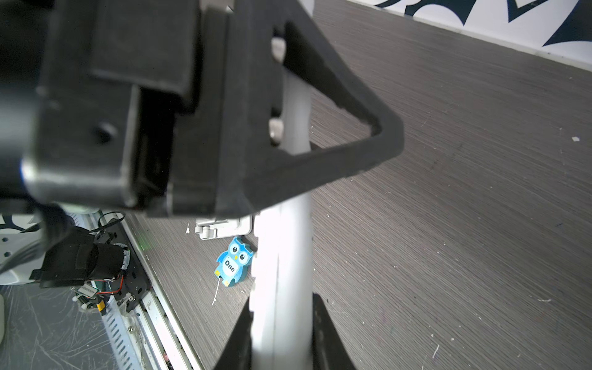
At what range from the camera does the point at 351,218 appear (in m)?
0.34

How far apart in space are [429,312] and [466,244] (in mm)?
100

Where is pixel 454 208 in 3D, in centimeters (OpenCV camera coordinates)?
(24.9, 2.9, 29.9)

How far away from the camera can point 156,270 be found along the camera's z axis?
0.42 meters

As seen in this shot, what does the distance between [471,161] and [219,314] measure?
460 mm

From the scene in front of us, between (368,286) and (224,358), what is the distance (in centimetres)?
29.2

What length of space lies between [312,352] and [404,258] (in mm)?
284

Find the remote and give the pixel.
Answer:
[281, 256]

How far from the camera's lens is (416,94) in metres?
0.37

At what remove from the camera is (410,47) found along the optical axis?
1.324 ft

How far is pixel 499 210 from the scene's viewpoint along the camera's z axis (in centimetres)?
28.2

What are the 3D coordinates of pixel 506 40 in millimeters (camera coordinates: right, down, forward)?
(396, -243, 366)

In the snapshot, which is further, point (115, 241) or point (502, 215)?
point (115, 241)

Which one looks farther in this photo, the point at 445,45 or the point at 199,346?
the point at 445,45

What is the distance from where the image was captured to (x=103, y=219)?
50.2 cm

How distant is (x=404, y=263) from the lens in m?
0.30

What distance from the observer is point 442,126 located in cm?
33.9

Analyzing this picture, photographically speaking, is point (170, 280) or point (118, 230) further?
point (118, 230)
